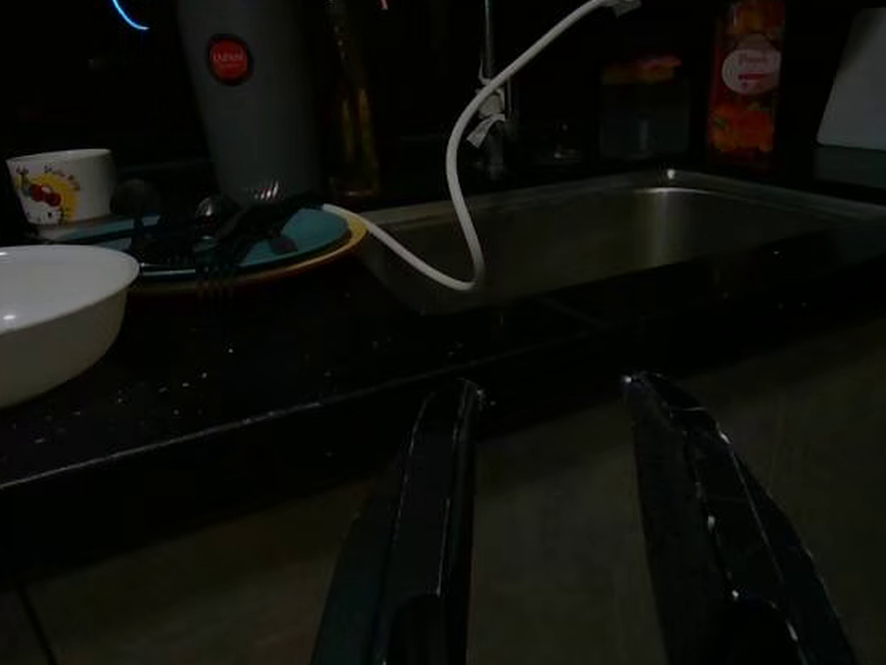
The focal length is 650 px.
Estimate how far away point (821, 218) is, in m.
0.729
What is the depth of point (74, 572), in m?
0.297
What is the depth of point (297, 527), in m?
0.339
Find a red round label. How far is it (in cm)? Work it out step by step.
Position in the image: (229, 56)
Edges: (229, 36), (229, 85)
Span in the image = 85 - 36 = 49 px
Real span ~ 4.5 cm
Distance = focal length * real span / span in the image = 650 * 4.5 / 49 = 59.7 cm
